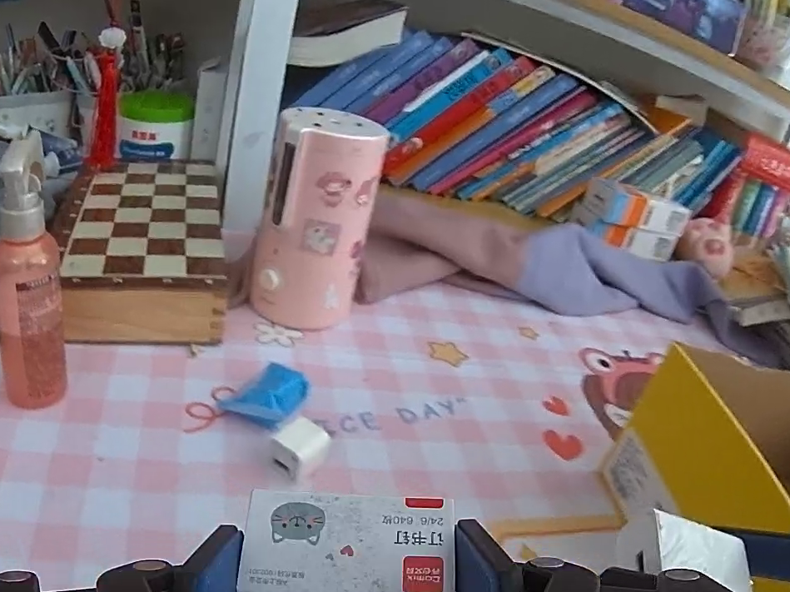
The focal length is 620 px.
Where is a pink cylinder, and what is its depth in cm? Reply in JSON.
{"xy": [328, 159], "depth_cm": 41.0}
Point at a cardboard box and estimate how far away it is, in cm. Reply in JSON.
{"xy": [318, 554], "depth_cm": 14.0}
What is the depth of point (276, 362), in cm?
45.5
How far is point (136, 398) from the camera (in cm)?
39.2
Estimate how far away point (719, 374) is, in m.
0.383
